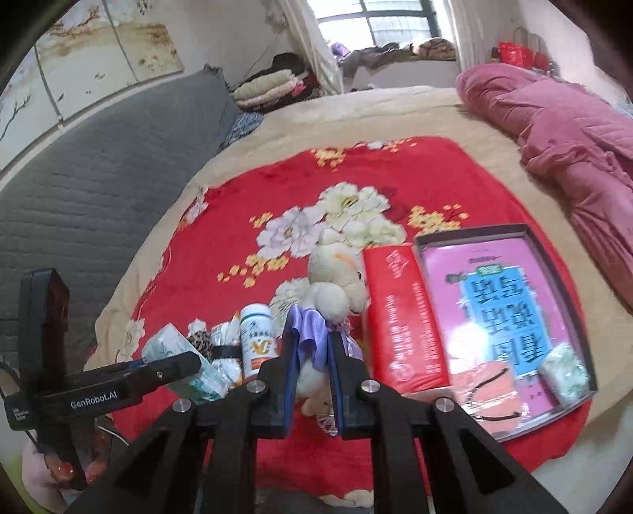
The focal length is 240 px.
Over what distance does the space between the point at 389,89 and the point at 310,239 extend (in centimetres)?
149.5

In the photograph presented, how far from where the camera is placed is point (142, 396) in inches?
4.18

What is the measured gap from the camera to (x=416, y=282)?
0.243 m

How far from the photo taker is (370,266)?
0.884ft

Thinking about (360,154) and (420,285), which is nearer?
(420,285)

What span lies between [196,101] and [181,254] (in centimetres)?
116.5

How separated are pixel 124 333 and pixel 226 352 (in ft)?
1.148

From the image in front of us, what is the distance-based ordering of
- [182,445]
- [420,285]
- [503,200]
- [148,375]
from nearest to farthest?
[182,445], [148,375], [420,285], [503,200]

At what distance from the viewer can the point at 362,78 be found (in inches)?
79.12

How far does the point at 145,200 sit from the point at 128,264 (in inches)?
10.90

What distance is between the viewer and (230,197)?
0.671 meters

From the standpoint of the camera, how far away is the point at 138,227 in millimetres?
717

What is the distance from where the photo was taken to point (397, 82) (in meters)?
1.968

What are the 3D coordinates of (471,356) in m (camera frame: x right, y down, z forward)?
(0.192, 0.099, 0.240)

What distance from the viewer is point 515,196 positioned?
1.269ft

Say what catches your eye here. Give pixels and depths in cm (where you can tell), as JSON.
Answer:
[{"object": "red floral bed blanket", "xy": [222, 237], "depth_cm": 55.8}, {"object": "shallow grey cardboard tray", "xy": [544, 259]}, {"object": "purple satin dress", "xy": [310, 333], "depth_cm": 11.0}]

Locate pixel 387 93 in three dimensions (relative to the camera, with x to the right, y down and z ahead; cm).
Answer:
(45.8, -114.0, 115.0)

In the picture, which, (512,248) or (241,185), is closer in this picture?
(512,248)
